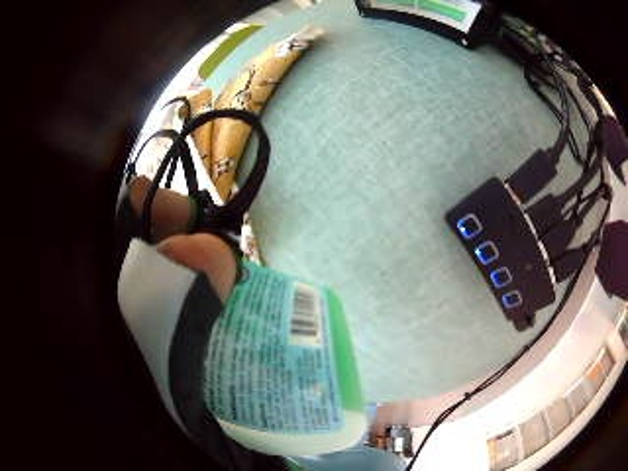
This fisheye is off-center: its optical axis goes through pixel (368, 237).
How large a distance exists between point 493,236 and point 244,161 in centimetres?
20.9

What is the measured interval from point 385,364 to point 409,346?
0.045 meters

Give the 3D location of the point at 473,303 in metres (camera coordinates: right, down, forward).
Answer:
(0.089, 0.056, 0.109)

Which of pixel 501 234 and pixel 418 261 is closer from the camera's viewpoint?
pixel 501 234

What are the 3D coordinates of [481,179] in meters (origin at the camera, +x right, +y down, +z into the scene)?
(0.075, -0.038, 0.084)

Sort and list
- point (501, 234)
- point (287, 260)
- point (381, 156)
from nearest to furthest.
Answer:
point (501, 234)
point (381, 156)
point (287, 260)

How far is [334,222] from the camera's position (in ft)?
0.377

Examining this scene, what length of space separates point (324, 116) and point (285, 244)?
110 mm

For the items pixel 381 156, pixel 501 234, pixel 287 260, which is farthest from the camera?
pixel 287 260

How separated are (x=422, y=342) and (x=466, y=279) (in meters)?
0.077

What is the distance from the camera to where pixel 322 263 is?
12.6cm

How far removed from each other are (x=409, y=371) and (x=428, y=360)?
0.034 metres

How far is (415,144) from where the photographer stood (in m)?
0.089

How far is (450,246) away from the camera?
10.3cm

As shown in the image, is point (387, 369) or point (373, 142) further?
point (387, 369)

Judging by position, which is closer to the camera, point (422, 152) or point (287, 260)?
point (422, 152)

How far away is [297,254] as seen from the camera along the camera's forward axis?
5.12 inches

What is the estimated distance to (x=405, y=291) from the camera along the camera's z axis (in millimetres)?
119

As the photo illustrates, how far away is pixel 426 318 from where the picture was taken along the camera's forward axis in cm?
12.2

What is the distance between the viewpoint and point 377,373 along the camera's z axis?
0.515 feet

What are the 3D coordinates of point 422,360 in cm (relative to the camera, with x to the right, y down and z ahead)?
(6.0, 13.5, 13.6)

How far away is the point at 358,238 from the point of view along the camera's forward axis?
115 mm
